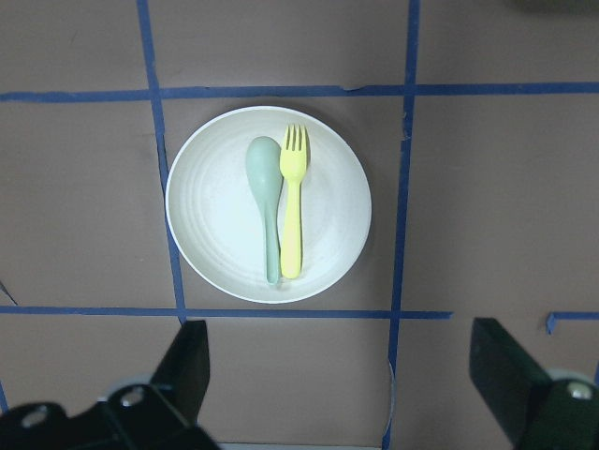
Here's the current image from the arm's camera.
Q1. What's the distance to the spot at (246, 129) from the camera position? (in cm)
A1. 42.4 cm.

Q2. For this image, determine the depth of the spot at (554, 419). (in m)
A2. 0.087 m.

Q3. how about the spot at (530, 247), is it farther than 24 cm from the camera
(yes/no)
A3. Yes.

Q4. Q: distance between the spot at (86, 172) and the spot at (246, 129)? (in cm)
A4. 17.0 cm.

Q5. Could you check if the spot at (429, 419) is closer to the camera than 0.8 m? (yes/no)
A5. Yes.

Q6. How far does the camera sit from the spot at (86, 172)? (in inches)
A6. 17.4 in.

